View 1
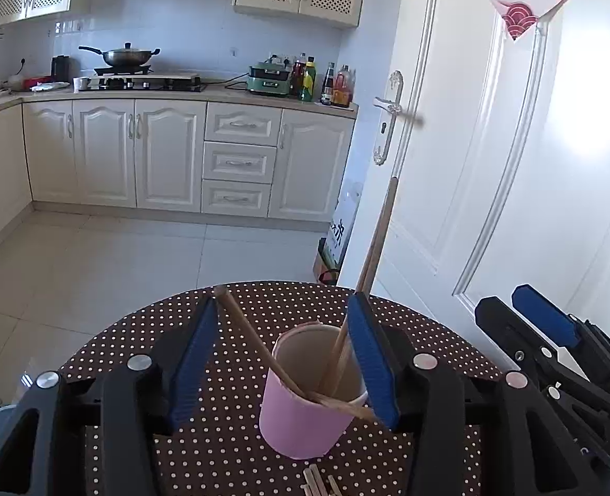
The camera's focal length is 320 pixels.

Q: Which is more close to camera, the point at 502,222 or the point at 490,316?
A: The point at 490,316.
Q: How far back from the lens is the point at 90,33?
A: 57.3 inches.
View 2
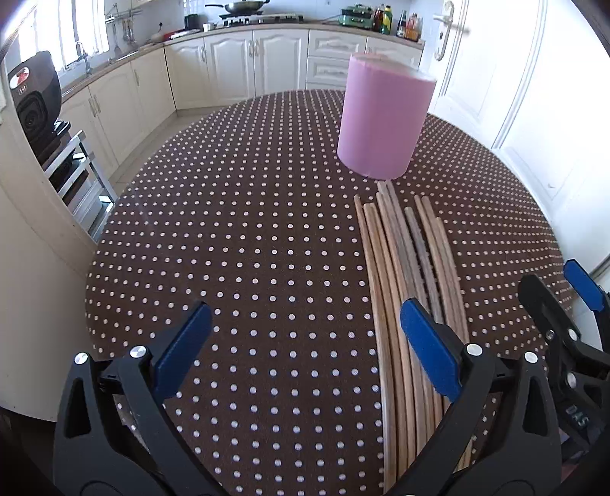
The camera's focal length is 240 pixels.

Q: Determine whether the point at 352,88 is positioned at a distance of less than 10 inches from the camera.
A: Yes.
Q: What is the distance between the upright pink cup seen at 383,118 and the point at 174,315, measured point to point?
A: 8.4 inches.
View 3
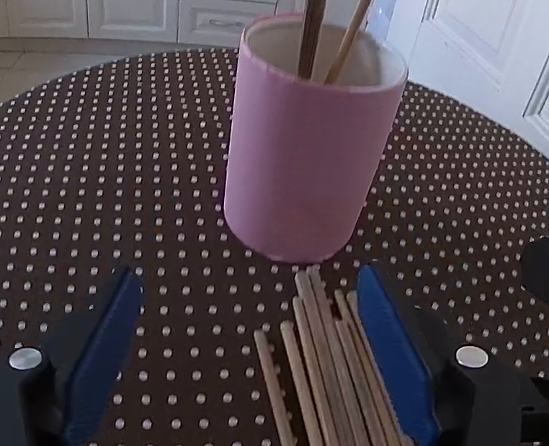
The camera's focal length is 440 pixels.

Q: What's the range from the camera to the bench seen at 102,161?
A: 10.8 inches.
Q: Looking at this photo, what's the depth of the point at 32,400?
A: 2.6 inches.
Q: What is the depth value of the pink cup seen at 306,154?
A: 7.3 inches.
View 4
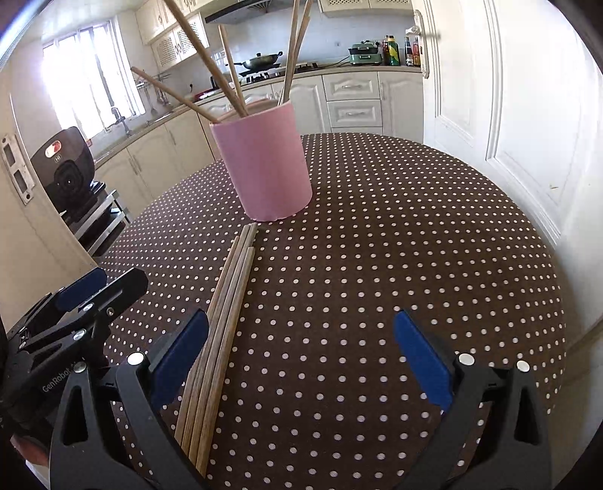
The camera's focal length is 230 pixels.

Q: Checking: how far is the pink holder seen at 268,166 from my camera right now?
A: 7.7 inches.
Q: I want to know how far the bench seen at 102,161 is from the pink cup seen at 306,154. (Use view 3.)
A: 6.1 inches.
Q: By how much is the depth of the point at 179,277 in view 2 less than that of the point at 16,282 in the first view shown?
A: 37.0 inches.
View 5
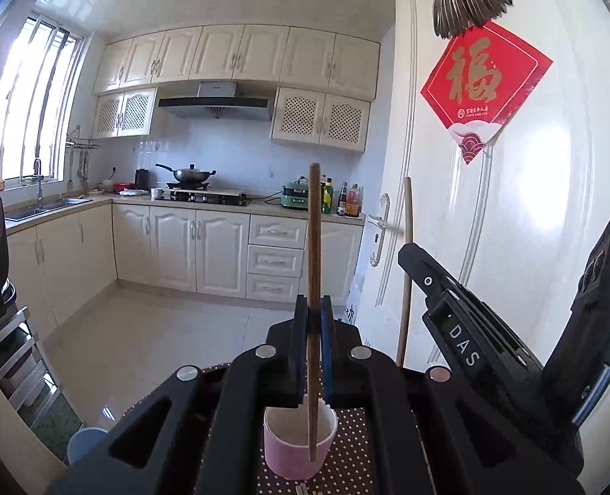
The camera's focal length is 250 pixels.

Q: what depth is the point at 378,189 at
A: 62.8 inches.
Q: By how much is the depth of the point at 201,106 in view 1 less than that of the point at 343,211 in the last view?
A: 14.6 inches.
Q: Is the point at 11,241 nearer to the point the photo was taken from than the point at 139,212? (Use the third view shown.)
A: Yes.
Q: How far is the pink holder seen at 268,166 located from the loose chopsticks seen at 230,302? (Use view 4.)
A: 4.6 inches.
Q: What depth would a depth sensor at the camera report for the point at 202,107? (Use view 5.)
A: 63.9 inches.
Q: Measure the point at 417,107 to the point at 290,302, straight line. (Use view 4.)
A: 68.2 inches.
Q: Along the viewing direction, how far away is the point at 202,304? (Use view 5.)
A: 71.6 inches.
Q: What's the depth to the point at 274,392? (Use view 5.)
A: 2.6 inches.
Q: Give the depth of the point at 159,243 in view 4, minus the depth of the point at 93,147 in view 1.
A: -47.8 inches.
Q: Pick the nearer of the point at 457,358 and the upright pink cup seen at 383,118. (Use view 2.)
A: The point at 457,358.
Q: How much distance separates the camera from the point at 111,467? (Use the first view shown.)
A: 1.7 inches.
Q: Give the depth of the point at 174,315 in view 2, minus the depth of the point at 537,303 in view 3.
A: -4.5 inches.
